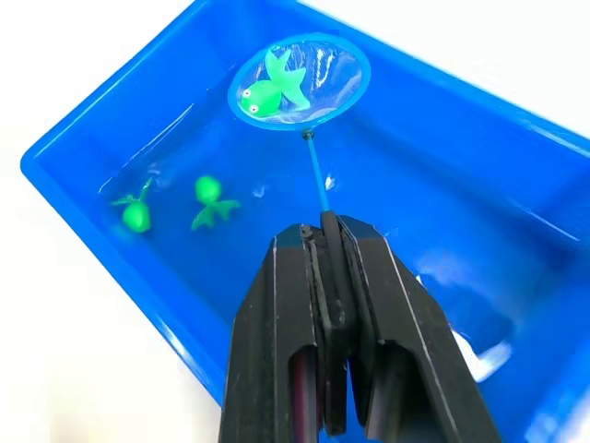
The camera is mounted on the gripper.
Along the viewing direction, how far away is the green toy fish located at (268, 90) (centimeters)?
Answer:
18.5 cm
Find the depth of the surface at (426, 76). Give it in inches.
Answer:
7.6 in
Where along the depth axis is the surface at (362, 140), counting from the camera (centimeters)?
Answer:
23.8 cm
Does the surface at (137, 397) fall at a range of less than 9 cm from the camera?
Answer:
No
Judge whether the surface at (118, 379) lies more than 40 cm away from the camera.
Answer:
No
